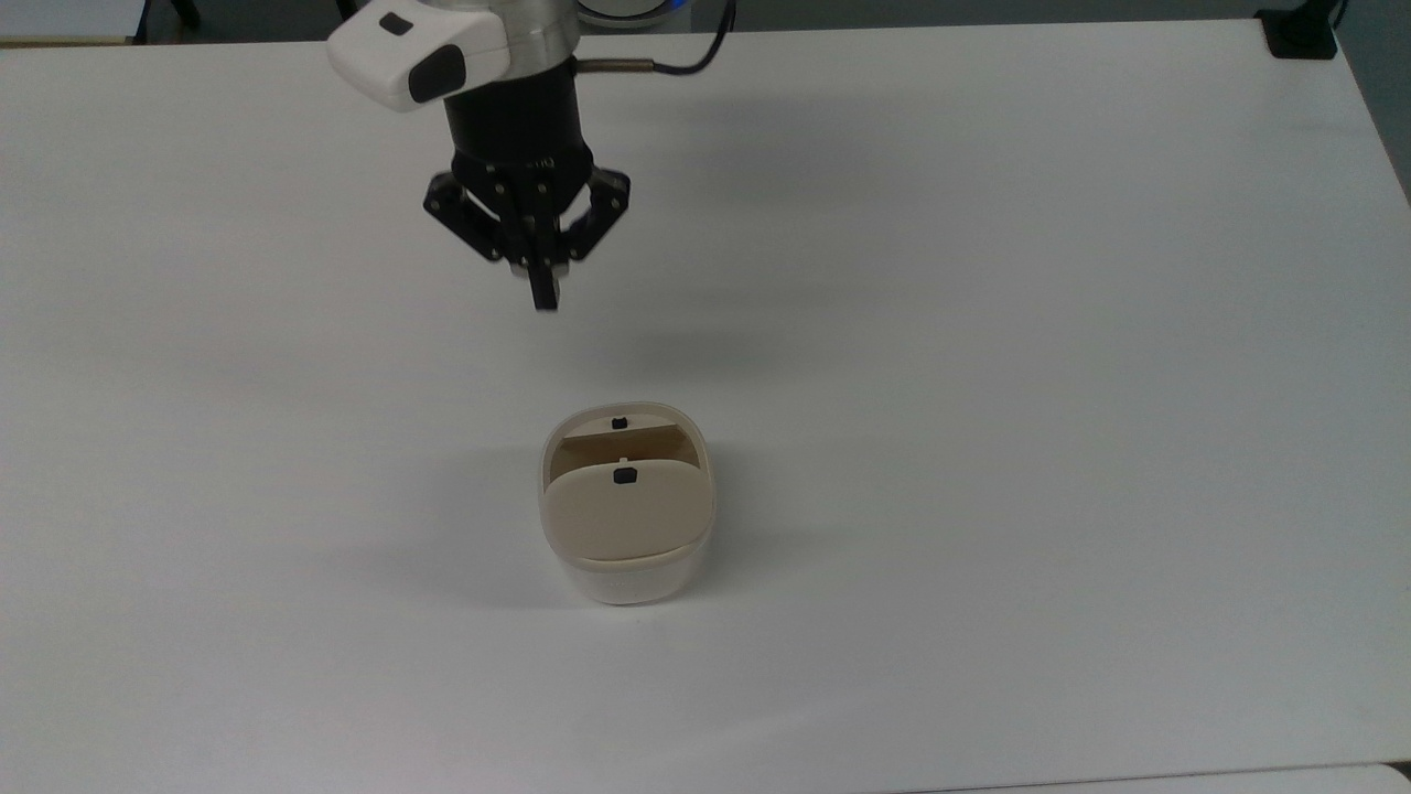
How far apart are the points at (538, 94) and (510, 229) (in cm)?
10.4
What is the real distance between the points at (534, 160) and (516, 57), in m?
0.064
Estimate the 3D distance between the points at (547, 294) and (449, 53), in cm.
20.0
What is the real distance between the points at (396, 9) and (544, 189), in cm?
12.9
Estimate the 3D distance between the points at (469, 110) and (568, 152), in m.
0.067
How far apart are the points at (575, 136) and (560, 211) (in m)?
0.054
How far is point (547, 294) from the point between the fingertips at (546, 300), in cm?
1.8
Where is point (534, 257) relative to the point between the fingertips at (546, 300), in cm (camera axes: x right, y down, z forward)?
-0.3, -2.5, -3.0
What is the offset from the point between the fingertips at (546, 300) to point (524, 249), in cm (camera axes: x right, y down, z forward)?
-0.7, -2.8, -4.5
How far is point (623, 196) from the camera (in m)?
0.597
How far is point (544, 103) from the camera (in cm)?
53.4
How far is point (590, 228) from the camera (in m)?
0.613
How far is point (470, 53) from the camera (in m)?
0.488
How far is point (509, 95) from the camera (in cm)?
52.2
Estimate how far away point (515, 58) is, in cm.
50.3
